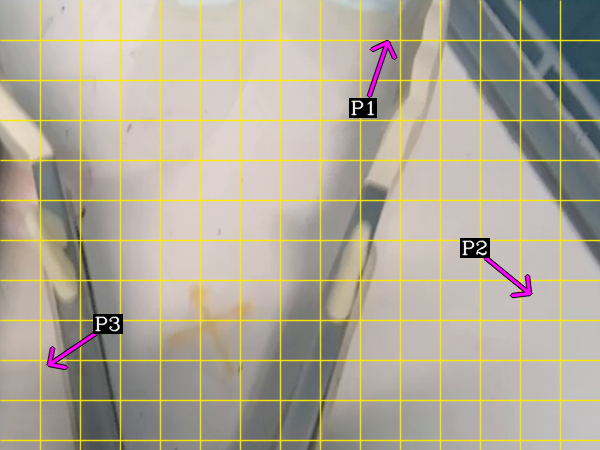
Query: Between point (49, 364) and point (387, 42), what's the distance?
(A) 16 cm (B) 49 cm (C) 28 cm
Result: A
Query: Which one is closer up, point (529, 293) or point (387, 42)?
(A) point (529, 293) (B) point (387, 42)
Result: A
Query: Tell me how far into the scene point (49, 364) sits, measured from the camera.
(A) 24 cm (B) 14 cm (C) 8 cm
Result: B
